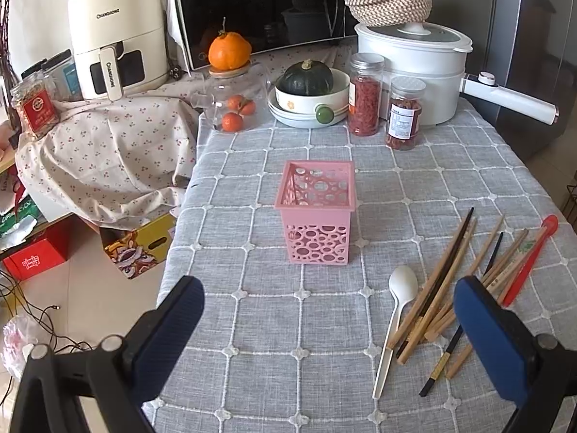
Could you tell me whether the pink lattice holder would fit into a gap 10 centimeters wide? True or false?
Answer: true
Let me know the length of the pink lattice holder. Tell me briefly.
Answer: Estimated 11.6 centimeters.
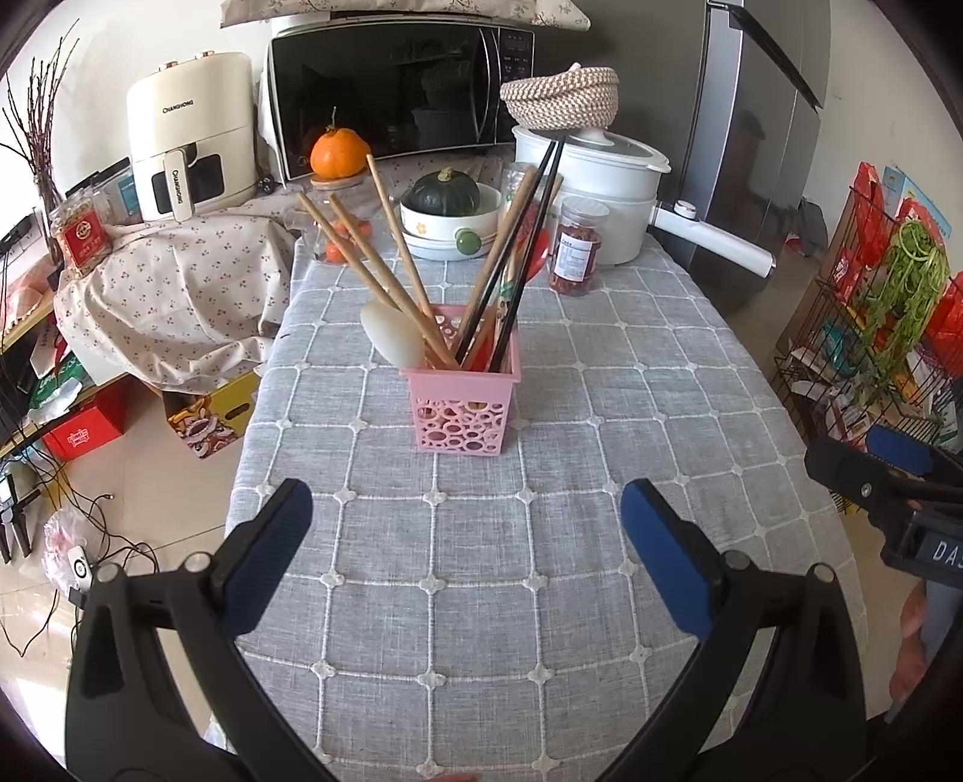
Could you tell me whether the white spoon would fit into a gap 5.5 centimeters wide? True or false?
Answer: true
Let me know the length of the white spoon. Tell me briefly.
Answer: Estimated 5.0 centimeters.
